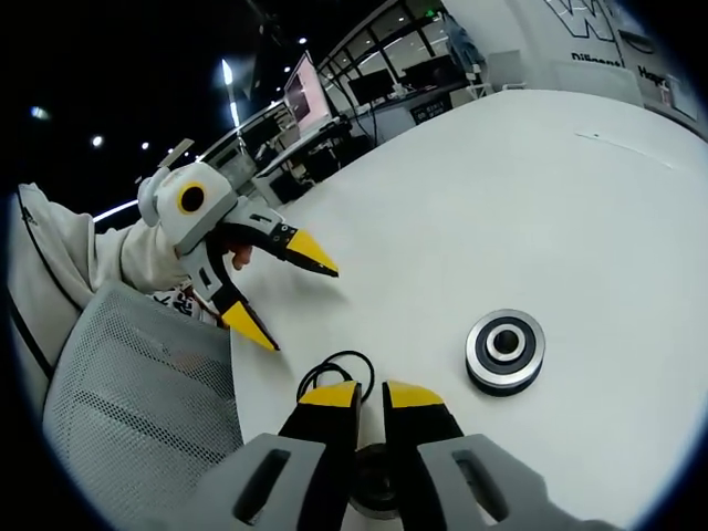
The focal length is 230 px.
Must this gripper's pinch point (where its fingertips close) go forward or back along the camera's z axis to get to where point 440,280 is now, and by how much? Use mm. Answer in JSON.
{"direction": "forward", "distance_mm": 39}

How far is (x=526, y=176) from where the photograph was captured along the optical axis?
7.75 inches

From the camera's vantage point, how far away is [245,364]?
19.9cm

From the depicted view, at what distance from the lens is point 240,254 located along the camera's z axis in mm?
222

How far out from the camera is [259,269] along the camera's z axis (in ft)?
1.11

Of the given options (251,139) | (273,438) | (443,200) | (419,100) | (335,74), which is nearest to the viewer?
(273,438)

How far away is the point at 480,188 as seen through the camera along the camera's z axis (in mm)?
219

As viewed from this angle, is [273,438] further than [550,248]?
No

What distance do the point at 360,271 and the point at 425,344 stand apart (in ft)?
0.33

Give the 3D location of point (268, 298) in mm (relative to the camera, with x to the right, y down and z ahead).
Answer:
(-116, 32, 264)

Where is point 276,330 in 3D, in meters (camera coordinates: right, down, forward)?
(-0.087, 0.057, 0.213)

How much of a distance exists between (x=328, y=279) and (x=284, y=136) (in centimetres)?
436.4

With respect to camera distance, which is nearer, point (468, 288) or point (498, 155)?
point (468, 288)

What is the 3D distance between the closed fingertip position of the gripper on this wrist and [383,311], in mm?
56

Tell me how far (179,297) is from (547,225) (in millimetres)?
1023

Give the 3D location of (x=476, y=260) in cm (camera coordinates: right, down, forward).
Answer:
(8.3, -0.8, 16.0)

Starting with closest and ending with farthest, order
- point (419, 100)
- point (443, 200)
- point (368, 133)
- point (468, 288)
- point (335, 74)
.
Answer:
point (468, 288) < point (443, 200) < point (419, 100) < point (368, 133) < point (335, 74)

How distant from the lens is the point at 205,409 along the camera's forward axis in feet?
0.50

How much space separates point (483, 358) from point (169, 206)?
0.793 feet

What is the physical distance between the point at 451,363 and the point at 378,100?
2.80 meters

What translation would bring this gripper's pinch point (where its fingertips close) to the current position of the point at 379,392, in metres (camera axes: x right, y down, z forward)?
(0.005, 0.010, 0.001)

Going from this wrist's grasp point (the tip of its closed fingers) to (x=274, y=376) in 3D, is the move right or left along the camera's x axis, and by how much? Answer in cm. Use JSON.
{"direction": "left", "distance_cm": 7.9}

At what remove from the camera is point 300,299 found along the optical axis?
231 mm

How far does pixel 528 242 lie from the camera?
145 millimetres

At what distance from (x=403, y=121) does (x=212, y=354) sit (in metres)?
2.17

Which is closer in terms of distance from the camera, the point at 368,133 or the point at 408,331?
the point at 408,331

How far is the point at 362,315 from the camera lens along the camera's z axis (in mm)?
177
